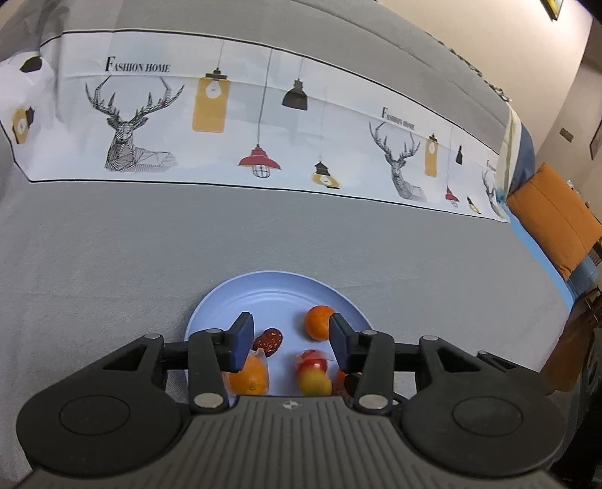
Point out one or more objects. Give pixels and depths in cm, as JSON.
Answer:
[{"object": "red date", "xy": [268, 339], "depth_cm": 25.1}, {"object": "grey bedspread", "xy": [113, 263], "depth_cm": 26.6}, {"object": "blue plate", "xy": [263, 290], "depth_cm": 29.9}]

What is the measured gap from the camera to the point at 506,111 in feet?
2.688

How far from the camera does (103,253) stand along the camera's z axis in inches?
10.56

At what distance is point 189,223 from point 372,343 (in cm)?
31.2

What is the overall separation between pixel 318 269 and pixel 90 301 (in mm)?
280

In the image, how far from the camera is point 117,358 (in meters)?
0.074

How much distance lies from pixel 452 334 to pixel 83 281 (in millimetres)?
488

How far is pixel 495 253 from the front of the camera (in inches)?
25.42

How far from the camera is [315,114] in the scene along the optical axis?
21.26 inches

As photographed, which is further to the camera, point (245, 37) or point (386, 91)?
point (386, 91)

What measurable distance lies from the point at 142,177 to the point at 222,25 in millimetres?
332

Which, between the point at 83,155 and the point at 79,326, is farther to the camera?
the point at 83,155

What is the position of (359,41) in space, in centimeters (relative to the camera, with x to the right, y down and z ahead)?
(15.7, -49.1, 50.3)

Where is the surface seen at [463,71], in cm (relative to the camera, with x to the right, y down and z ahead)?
(57.0, -60.0, 65.6)

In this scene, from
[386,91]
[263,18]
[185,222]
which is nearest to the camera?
[185,222]

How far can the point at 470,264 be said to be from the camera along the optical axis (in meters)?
0.536

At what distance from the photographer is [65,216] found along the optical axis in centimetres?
27.5

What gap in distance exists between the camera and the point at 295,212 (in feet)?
1.458
